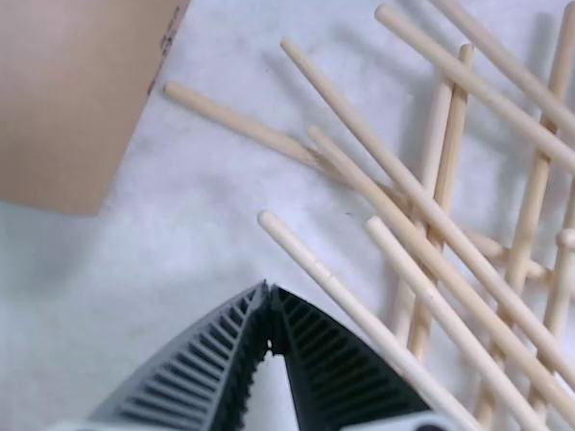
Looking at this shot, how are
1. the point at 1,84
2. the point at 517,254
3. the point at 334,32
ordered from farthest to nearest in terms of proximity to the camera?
the point at 334,32 > the point at 517,254 > the point at 1,84

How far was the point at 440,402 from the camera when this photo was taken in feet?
0.406

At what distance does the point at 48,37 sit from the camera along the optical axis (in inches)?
4.05

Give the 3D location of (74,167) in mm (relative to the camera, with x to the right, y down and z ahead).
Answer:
(-56, -13, 115)

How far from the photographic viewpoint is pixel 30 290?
150mm

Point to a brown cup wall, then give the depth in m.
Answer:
(73,89), 0.109 m

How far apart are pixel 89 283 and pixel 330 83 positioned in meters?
0.108

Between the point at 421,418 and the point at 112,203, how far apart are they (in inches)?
4.75

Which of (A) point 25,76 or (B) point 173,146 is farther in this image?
(B) point 173,146

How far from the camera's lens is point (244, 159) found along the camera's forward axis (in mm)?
152

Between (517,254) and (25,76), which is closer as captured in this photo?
(25,76)

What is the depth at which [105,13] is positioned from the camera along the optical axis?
4.26 inches

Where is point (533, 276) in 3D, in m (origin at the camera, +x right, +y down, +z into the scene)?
(0.077, 0.019, 0.136)

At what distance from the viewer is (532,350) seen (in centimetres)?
13.2

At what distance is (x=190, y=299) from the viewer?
0.473ft

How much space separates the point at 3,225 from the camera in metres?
0.155

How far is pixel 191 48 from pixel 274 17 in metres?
0.033

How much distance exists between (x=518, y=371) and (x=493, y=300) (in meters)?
0.022
